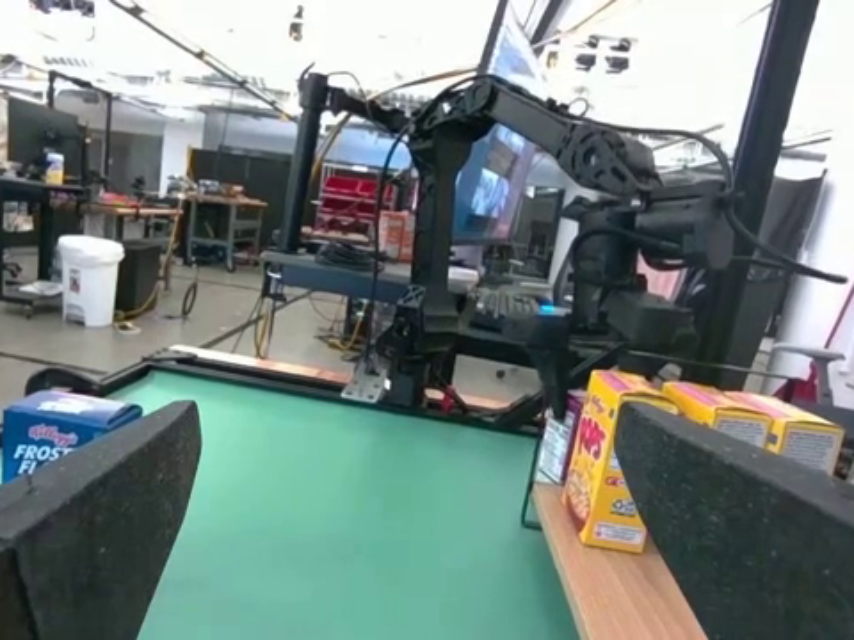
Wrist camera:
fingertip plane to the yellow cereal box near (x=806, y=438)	26.0 cm
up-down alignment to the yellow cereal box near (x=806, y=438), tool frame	down by 15.9 cm
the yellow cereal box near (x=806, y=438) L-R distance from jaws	right by 30.9 cm
